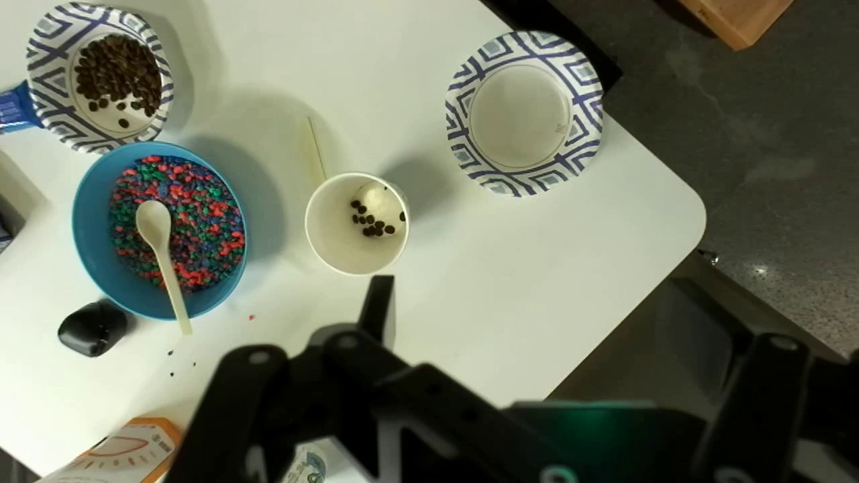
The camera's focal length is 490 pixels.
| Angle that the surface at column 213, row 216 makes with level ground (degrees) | 9° |
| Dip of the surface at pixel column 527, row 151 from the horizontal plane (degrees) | 5° |
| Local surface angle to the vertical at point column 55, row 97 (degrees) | 32° |
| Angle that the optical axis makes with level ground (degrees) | 77° |
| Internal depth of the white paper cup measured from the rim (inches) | 4.0 inches |
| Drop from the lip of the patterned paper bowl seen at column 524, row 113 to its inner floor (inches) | 1.4 inches |
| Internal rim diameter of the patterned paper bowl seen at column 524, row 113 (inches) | 5.3 inches |
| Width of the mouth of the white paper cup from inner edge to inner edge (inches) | 3.1 inches |
